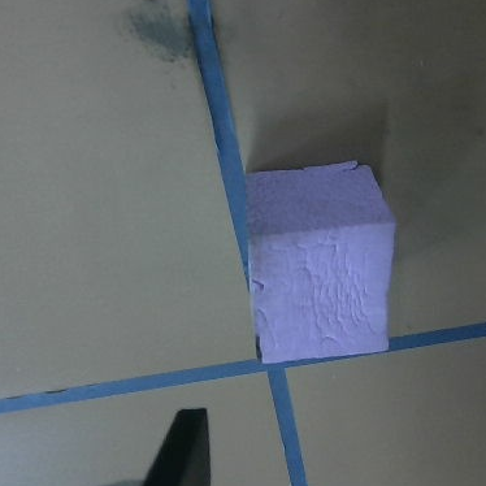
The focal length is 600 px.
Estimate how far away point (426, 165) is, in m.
0.283
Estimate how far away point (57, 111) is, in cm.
25.7
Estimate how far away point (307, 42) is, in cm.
25.3
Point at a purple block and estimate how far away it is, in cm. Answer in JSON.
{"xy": [321, 221], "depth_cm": 23.3}
